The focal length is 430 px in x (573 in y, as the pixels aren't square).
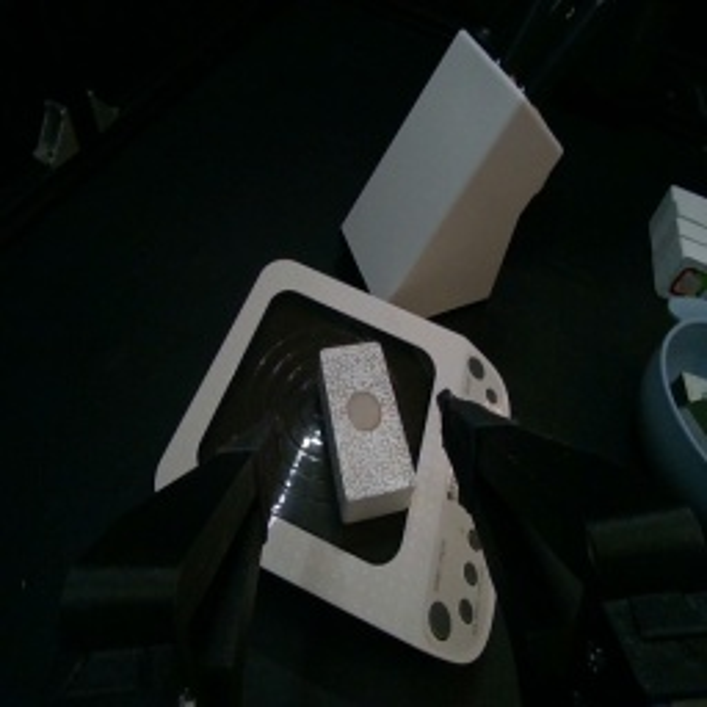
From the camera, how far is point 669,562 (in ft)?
0.237

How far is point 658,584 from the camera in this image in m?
0.072

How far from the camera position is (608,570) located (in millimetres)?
71

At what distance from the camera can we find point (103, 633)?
0.223ft
